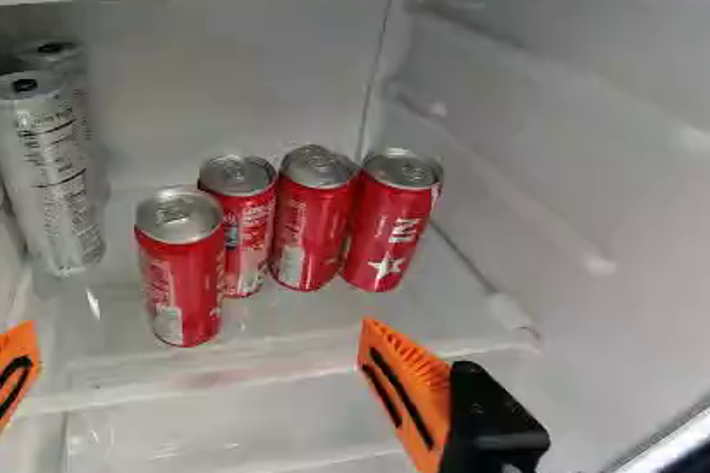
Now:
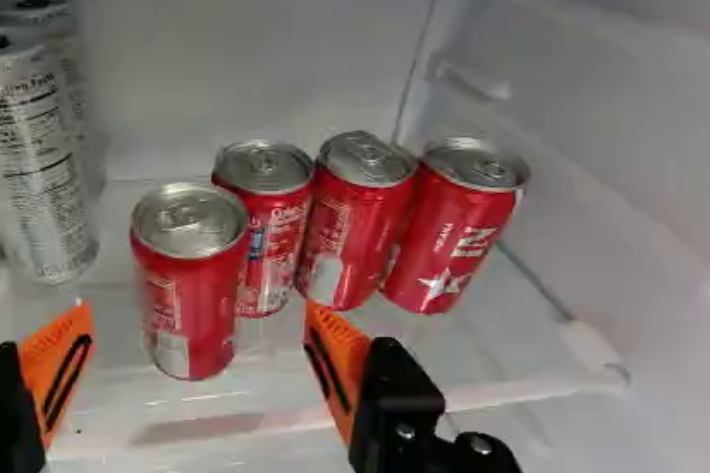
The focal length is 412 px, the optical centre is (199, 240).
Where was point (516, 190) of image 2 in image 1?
[432, 187]
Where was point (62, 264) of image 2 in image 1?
[78, 258]
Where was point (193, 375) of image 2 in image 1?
[186, 342]
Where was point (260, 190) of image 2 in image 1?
[234, 192]
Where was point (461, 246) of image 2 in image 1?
[396, 234]
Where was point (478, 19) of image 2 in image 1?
[418, 49]
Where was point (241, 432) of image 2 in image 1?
[225, 384]
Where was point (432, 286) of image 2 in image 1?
[379, 268]
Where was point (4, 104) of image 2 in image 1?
[34, 132]
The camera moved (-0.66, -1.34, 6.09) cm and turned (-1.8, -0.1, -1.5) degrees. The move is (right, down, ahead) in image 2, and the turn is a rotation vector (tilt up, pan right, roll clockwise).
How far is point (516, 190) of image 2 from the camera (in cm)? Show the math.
Same point in image 1: (432, 187)
Lens distortion: small
Corrected for the turn = (432, 187) rotated by (1.8, 0.1, 1.5) degrees = (435, 180)
Shift in x = 435 − 516 = -81 px
Pixels from centre = 435 − 199 = 236 px
Depth = (focal length × move right − pixels from centre × move ahead) / shift = (412 × (-0.66) − 236 × 6.09) / (-81) = (-271.92 − 1437.24) / (-81) = -1709.16 / (-81) = 21.1 cm
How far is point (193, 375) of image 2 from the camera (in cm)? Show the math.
Same point in image 1: (186, 342)
Lens distortion: small
Corrected for the turn = (186, 342) rotated by (1.8, 0.1, 1.5) degrees = (184, 328)
Shift in y = 328 − 375 = -47 px
Pixels from centre = 328 − 240 = 88 px
Depth = (focal length × move down − pixels from centre × move ahead) / shift = (412 × (-1.34) − 88 × 6.09) / (-47) = (-552.08 − 535.92) / (-47) = -1088 / (-47) = 23.1 cm
